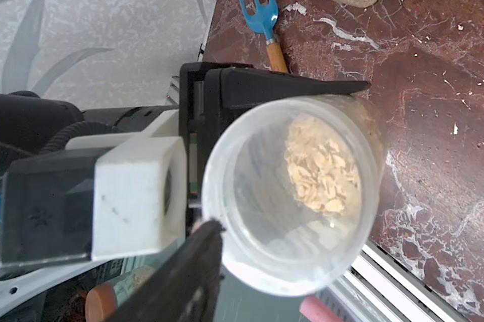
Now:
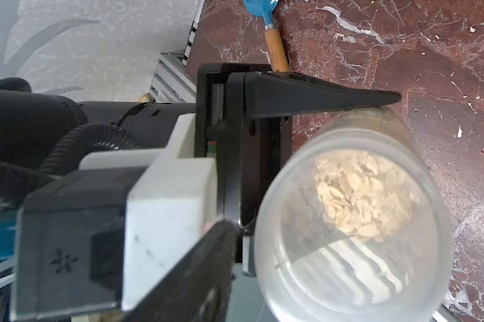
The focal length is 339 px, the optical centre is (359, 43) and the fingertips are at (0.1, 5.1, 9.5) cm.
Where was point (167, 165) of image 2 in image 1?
[138, 142]
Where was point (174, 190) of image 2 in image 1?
[137, 156]
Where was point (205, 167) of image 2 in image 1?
[170, 142]
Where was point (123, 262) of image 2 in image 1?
[93, 218]
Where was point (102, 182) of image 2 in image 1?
[78, 154]
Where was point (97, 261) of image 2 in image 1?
[70, 217]
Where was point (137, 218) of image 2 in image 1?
[104, 180]
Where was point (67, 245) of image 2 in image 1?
[44, 203]
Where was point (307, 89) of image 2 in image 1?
[278, 80]
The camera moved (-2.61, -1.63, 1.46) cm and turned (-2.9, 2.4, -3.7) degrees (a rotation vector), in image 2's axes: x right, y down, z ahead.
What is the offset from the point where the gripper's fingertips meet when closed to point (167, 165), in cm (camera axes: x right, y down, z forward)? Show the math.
Same point in image 1: (138, 142)
Lens distortion: small
With the camera's turn undone = (138, 142) rotated by (2.9, -2.4, 3.7) degrees = (115, 111)
Shift in y = 111 − 165 = -54 px
Pixels from centre = 111 − 43 = 68 px
Depth = (focal length × move down − pixels from centre × move ahead) / shift = (339 × (-1.63) − 68 × 1.46) / (-54) = (-552.57 − 99.28) / (-54) = -651.85 / (-54) = 12.1 cm
Right of the camera ≈ -6.8 cm
Down from the camera ≈ 4.1 cm
From the fingertips = (right, down, depth) − fingertips = (-6.8, 4.1, 12.1) − (0.1, 5.1, 9.5) = (-6.9, -1.0, 2.6) cm
If I closed now, would that point be between the fingertips? no
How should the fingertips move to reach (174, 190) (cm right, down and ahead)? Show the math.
Same point in image 1: (137, 156)
Lens distortion: small
With the camera's turn undone = (137, 156) rotated by (2.9, -2.4, 3.7) degrees = (113, 125)
Shift in y = 125 − 190 = -65 px
Pixels from centre = 125 − 43 = 82 px
Depth = (focal length × move down − pixels from centre × move ahead) / shift = (339 × (-1.63) − 82 × 1.46) / (-65) = (-552.57 − 119.72) / (-65) = -672.29 / (-65) = 10.3 cm
Right of the camera ≈ -5.6 cm
Down from the camera ≈ 4.2 cm
From the fingertips = (right, down, depth) − fingertips = (-5.6, 4.2, 10.3) − (0.1, 5.1, 9.5) = (-5.7, -0.9, 0.8) cm
If I closed now, would that point be between the fingertips? no
